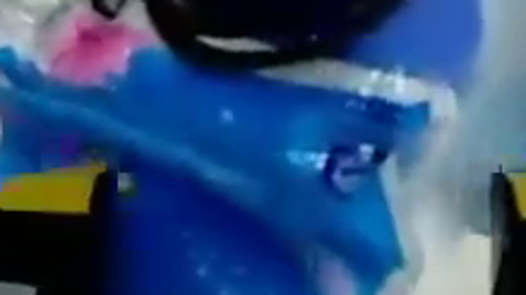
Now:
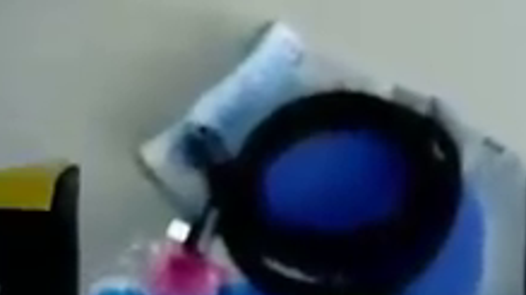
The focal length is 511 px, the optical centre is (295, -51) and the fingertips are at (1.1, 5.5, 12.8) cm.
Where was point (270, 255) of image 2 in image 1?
[203, 30]
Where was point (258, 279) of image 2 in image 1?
[182, 48]
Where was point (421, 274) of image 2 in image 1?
[392, 22]
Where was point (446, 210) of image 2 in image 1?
out of view
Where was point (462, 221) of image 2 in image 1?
out of view
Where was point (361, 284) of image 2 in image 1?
[308, 35]
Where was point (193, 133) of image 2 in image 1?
out of view
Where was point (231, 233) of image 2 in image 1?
out of view
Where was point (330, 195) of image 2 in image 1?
out of view
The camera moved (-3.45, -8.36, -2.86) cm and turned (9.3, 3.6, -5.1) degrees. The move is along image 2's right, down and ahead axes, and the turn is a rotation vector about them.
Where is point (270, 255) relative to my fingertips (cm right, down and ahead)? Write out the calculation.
Match in image 1: (203, 30)
Lens distortion: too large to triangulate
Depth ~ 18.0 cm
Right of the camera ~ -1.0 cm
Down from the camera ~ 12.4 cm
Offset = (right, down, depth) - fingertips = (-1.0, 12.4, 18.0) - (1.1, 5.5, 12.8) = (-2.1, 6.9, 5.2) cm
Between the fingers? no
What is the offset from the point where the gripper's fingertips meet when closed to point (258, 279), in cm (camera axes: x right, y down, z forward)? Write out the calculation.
Match in image 1: (182, 48)
Lens distortion: too large to triangulate
Depth ~ 17.4 cm
Right of the camera ~ -1.5 cm
Down from the camera ~ 13.3 cm
Offset = (right, down, depth) - fingertips = (-1.5, 13.3, 17.4) - (1.1, 5.5, 12.8) = (-2.6, 7.8, 4.6) cm
Between the fingers? no
